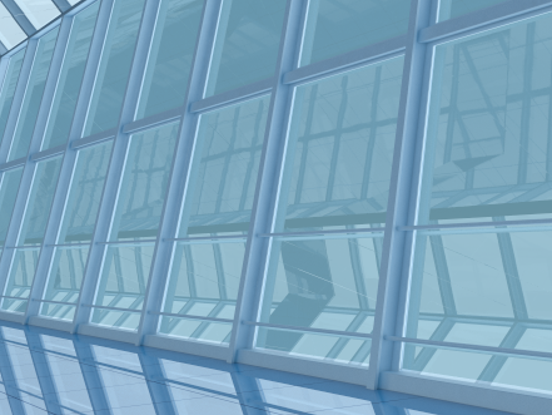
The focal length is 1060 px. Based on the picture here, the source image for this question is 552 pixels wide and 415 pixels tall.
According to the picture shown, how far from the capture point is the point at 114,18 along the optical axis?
1379 inches

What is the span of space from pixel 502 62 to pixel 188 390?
40577mm

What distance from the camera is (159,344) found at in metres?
10.5

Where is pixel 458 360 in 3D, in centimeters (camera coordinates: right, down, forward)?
(648, 511, 4284)

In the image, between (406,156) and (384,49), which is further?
(384,49)

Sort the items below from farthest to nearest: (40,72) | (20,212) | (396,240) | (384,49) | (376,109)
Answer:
(376,109)
(40,72)
(20,212)
(384,49)
(396,240)

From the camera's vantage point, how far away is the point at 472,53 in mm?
45333

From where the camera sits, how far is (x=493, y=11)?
6985 millimetres

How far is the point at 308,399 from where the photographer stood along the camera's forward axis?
277 inches

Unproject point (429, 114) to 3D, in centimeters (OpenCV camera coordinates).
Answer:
(601, -364, 4318)

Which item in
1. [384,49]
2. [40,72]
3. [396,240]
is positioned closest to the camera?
[396,240]

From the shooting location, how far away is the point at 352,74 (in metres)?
40.6

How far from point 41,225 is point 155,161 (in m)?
3.83

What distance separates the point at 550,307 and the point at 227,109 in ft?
57.6

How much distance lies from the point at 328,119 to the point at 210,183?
6.92m

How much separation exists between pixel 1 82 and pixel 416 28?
46.4ft

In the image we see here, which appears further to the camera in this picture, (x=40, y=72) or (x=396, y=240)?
(x=40, y=72)

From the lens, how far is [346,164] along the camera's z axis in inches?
1547

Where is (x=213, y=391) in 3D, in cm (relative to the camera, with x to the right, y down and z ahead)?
(-43, 113, 753)

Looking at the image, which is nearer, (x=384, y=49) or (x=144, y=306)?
(x=384, y=49)

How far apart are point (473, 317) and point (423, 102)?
36704 millimetres

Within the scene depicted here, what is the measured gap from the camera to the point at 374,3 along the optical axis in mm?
42519

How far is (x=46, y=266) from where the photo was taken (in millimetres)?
14517
